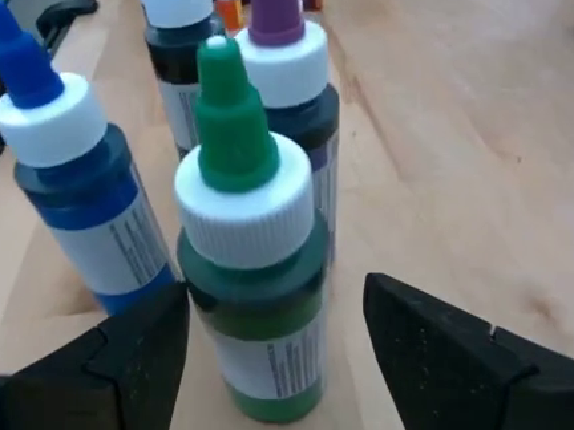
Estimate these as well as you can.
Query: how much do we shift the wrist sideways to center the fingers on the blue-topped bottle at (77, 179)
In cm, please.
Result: left: 5.6
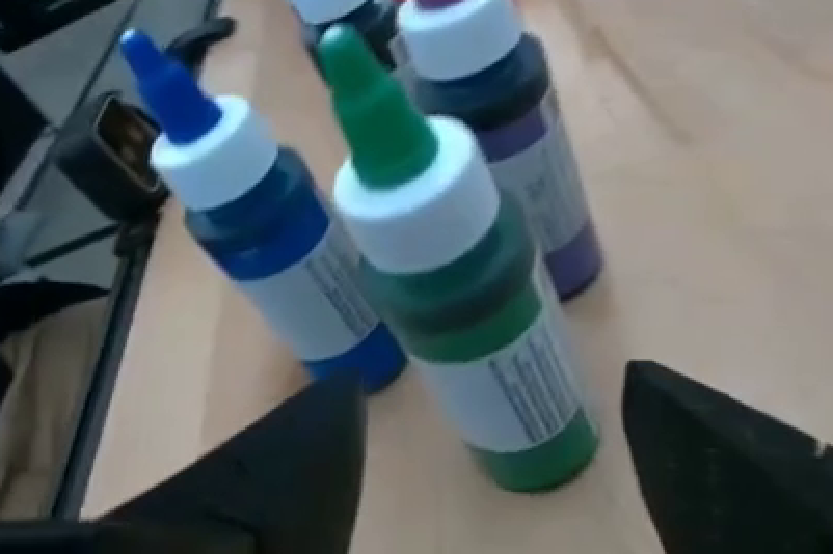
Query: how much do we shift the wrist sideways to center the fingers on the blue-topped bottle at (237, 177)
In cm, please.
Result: left: 5.7
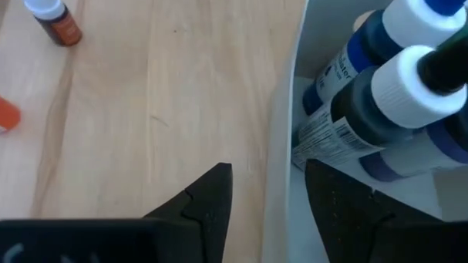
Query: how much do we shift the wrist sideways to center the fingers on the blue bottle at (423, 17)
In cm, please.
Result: right: 5.9
